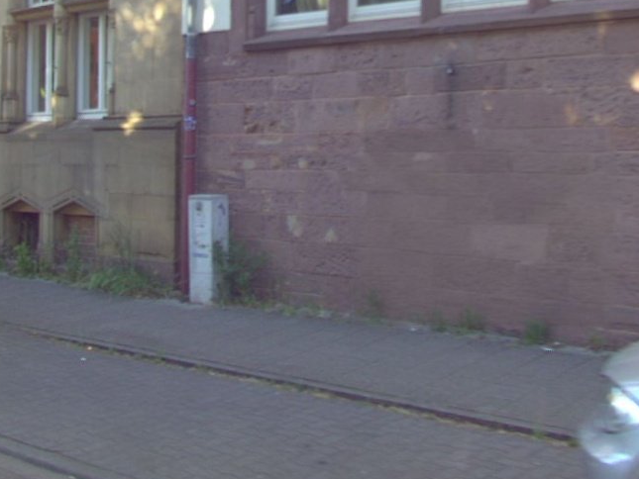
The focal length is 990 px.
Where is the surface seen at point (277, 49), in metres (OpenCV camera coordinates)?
(-0.39, -1.71, 9.07)

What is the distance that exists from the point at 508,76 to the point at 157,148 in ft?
12.7

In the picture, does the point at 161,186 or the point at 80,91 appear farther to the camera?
the point at 80,91

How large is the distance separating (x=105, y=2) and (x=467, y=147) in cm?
481

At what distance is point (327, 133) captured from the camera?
8.83 m

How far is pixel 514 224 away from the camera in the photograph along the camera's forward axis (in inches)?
319

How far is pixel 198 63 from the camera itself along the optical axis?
31.7ft

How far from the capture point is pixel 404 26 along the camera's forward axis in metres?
8.27

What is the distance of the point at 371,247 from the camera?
8.59 meters

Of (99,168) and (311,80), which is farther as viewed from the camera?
(99,168)

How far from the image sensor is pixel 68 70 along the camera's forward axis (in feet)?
36.7

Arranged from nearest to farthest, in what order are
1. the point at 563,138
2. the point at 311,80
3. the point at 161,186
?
the point at 563,138, the point at 311,80, the point at 161,186

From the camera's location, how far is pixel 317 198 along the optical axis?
29.3ft

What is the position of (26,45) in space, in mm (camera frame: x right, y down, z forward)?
(-3622, -2313, 11798)

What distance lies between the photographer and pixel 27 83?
11.9 meters

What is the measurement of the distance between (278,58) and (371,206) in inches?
65.2

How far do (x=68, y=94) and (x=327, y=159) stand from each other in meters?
3.93

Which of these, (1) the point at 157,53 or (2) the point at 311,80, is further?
(1) the point at 157,53

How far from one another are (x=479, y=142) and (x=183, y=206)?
11.0 ft

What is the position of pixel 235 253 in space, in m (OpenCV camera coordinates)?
(-0.80, 0.13, 9.39)

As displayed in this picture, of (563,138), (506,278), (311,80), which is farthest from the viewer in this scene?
(311,80)

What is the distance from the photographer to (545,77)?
7566 millimetres

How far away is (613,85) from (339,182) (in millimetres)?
2558
